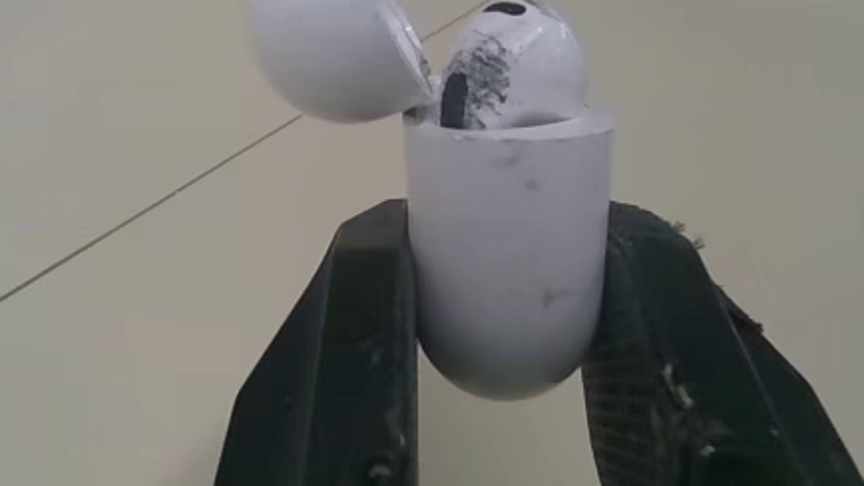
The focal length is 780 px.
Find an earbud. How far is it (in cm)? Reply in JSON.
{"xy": [516, 64], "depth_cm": 7.3}
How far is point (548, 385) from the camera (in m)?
0.078
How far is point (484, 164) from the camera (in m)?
0.071
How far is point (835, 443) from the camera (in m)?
0.062
